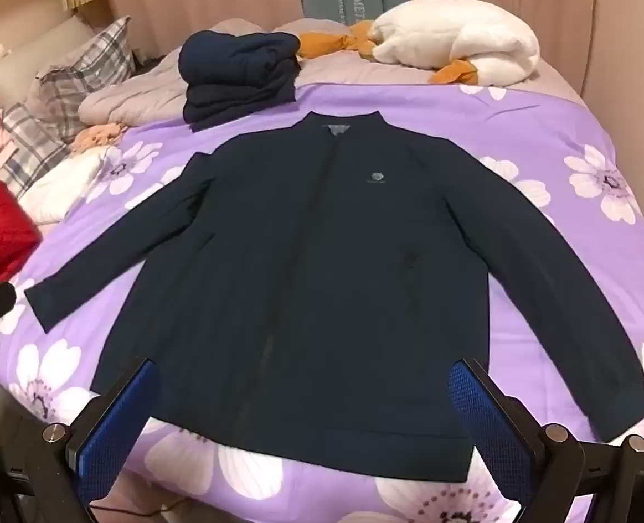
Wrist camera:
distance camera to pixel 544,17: 89 cm.
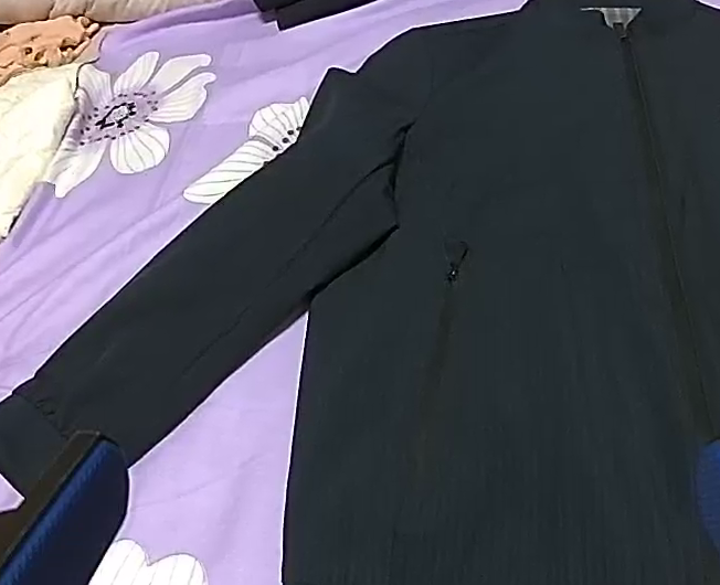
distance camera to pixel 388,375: 42 cm.
